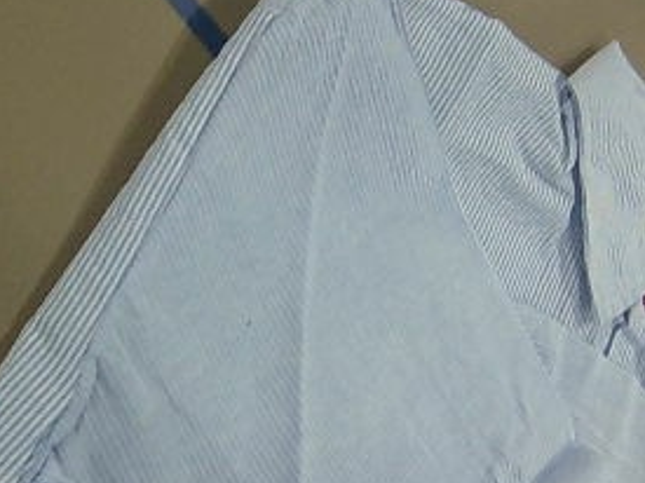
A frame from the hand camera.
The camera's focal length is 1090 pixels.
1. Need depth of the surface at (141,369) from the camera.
0.354 metres.
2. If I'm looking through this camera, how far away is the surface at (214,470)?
0.368 metres.
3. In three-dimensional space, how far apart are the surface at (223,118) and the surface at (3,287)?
0.100 metres.
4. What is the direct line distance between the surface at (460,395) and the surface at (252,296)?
0.104 metres.
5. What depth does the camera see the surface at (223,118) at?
0.383 metres.
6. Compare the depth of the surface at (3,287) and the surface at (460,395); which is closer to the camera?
The surface at (3,287).
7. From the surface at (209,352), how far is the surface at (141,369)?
0.028 metres.
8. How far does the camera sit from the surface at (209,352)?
0.372 metres.
